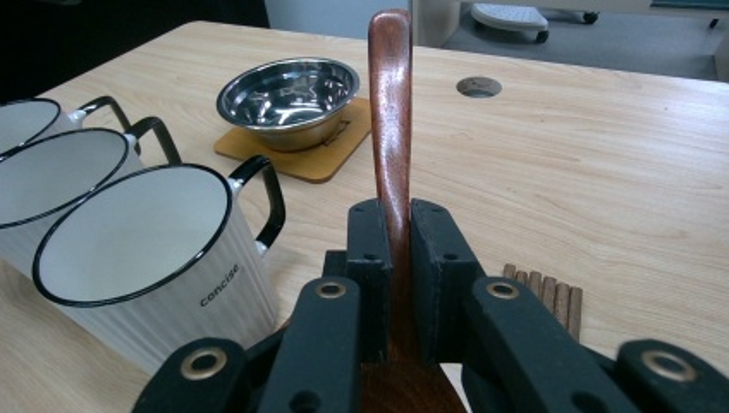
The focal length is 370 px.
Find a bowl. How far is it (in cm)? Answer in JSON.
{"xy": [284, 100], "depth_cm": 39.0}
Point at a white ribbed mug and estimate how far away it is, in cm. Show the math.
Position in the image: (148, 265)
Endpoints: (47, 298), (275, 237)
Apparent size = √((275 - 47)² + (298 - 237)²) = 236 px
Physical size ≈ 12.8 cm
Depth = focal length · physical size / apparent size = 370 · 12.8 / 236 = 20.1 cm
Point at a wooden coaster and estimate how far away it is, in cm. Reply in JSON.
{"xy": [312, 166], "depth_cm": 34.0}
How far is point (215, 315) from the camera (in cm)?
17.6
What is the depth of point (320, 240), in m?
0.283
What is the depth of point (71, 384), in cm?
22.3
